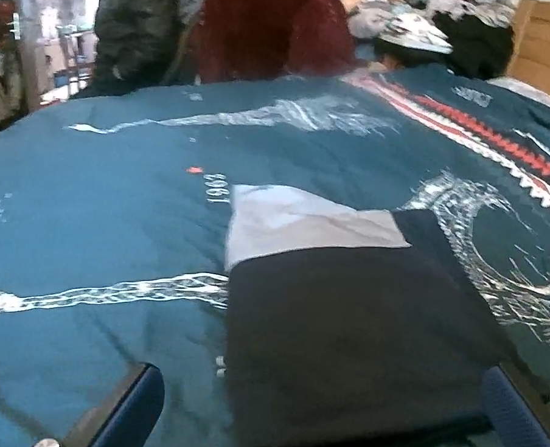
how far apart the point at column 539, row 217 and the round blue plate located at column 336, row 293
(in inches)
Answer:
This photo doesn't show any round blue plate.
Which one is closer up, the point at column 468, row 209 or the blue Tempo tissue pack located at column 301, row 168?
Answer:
This photo doesn't show any blue Tempo tissue pack.
Give the depth of the point at column 524, row 20 relative to the camera. (in inches)
Answer:
40.8 inches.
Is there a dark jacket in this image? Answer yes or no.
Answer:
Yes.
From the camera, how far is the point at column 72, row 329 (inches)?
Answer:
12.1 inches.
At what distance from the camera does the teal duvet located at column 70, row 256 appear (inches)?
Answer:
15.8 inches.
